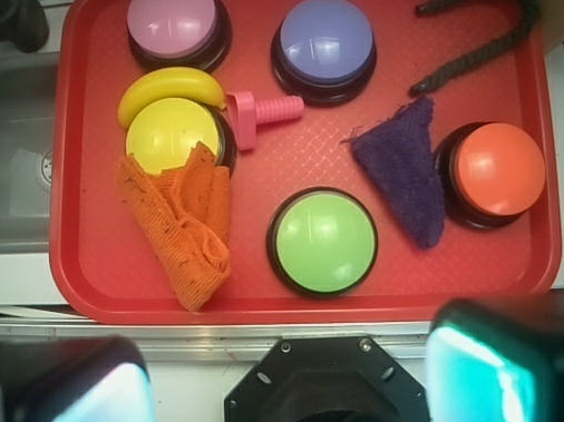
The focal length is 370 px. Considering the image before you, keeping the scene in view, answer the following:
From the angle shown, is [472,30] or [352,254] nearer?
[352,254]

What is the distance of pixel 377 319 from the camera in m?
0.282

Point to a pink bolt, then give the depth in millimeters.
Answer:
(261, 111), 292 millimeters

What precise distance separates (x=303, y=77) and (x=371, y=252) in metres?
0.145

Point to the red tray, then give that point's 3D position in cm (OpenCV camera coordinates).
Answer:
[289,305], at (0.6, 7.5, 28.7)

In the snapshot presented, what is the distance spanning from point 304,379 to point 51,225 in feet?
0.763

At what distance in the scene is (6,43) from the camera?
1.066 ft

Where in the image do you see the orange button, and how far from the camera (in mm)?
(497,168), 267 mm

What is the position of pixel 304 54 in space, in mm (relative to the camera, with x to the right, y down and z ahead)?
(17, -121, 285)

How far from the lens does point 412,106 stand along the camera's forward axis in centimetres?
29.3

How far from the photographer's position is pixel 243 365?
289 mm

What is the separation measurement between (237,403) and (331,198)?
169 millimetres

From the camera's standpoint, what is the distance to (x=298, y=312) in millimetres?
283

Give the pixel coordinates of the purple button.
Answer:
(326,42)

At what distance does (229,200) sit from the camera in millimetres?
285

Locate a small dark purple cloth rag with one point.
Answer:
(404,166)

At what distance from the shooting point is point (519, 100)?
1.019 ft

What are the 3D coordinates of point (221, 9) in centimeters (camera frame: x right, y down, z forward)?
(-5.1, -16.7, 30.6)

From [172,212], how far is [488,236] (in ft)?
0.825

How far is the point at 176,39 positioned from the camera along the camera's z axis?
292 mm

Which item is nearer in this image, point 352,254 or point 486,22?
point 352,254

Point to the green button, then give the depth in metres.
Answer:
(323, 242), 0.265 metres
